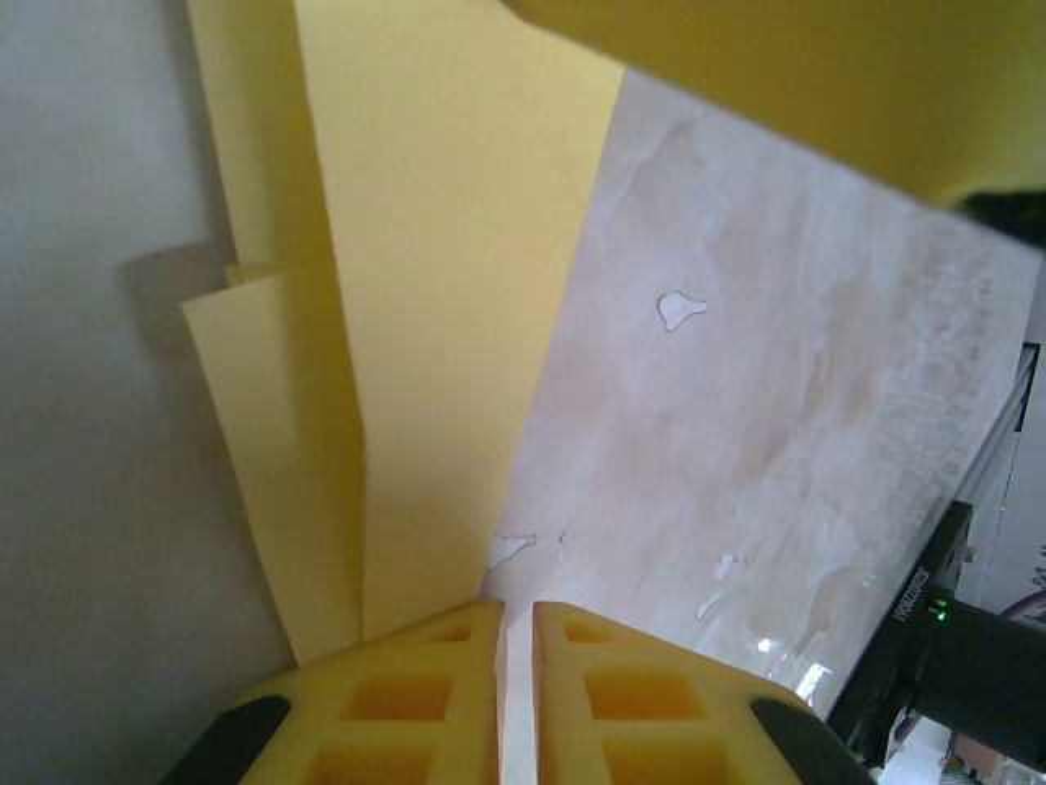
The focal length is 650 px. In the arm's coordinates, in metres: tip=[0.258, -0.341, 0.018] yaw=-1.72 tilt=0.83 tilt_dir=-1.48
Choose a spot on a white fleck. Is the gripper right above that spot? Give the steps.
White fleck: at (677, 306)
Going straight down, the gripper lands at: (495, 619)
Gap right in the picture ≈ 0.043 m
Gap up in the picture ≈ 0.043 m
Picture right, in the arm's axes = (cos(yaw), sin(yaw)) = (cos(-1.72), sin(-1.72)) = (-0.149, -0.989)
Picture up, in the arm's axes = (-sin(yaw), cos(yaw)) = (0.989, -0.149)
Move = gap right * picture right + gap up * picture up = 0.043 * (-0.149, -0.989) + 0.043 * (0.989, -0.149) = (0.036, -0.049) m
Target = tip + move = (0.258, -0.341) + (0.036, -0.049) = (0.294, -0.390) m
Distance to move = sqrt(0.036^2 + (-0.049)^2) = 0.061 m
Lined up (within 0.02 m)? 0.061 >= 0.02, so no
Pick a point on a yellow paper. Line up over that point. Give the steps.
Yellow paper: at (460, 118)
Going straight down, the gripper lands at: (495, 619)
Gap right in the picture ≈ -0.009 m
Gap up in the picture ≈ 0.068 m
Picture right, in the arm's axes = (cos(yaw), sin(yaw)) = (cos(-1.72), sin(-1.72)) = (-0.149, -0.989)
Picture up, in the arm's axes = (-sin(yaw), cos(yaw)) = (0.989, -0.149)
Move = gap right * picture right + gap up * picture up = -0.009 * (-0.149, -0.989) + 0.068 * (0.989, -0.149) = (0.069, -0.001) m
Target = tip + move = (0.258, -0.341) + (0.069, -0.001) = (0.327, -0.342) m
Distance to move = sqrt(0.069^2 + (-0.001)^2) = 0.069 m
Lined up already (within 0.02 m)? 0.069 >= 0.02, so no
